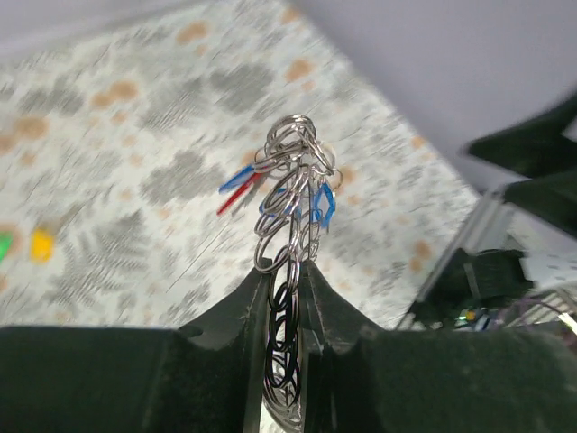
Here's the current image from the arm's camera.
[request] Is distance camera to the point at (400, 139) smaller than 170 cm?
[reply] yes
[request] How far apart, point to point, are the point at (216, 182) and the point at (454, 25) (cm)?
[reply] 55.1 cm
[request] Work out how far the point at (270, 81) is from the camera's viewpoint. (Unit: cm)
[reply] 69.8 cm
